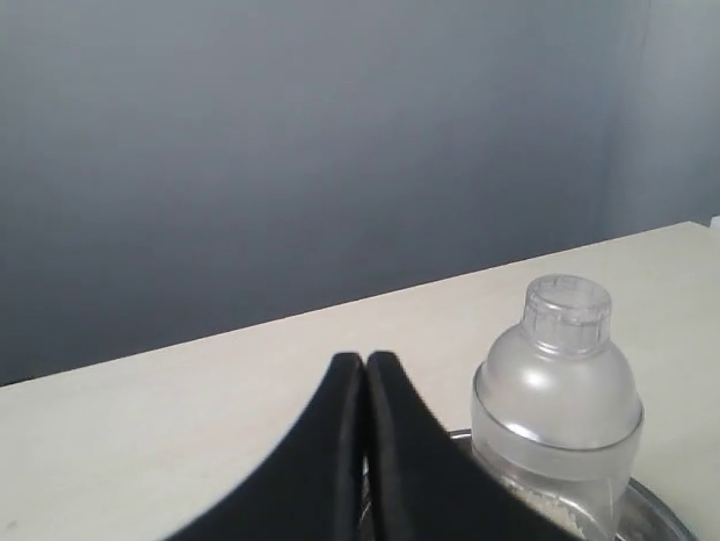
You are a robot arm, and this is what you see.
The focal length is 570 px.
- Is the bottle at (557, 391) nearer than 64 centimeters to the camera or not? Answer yes or no.
- Yes
- How far is the bottle at (557, 391) located from the spot at (318, 186)? Answer in cm. Reply in plain English.
- Approximately 73.9 centimeters.
- Report the depth value at the spot at (546, 265). Answer in cm. Reply in plain English.
- Maybe 82.8 centimeters.
- distance from the spot at (546, 265) to the spot at (492, 329)? Answer in cm. Reply in plain English.
- Close to 20.9 centimeters.
- I'm checking: the spot at (318, 186) further than 200 centimeters from the camera? Answer yes or no.
- No
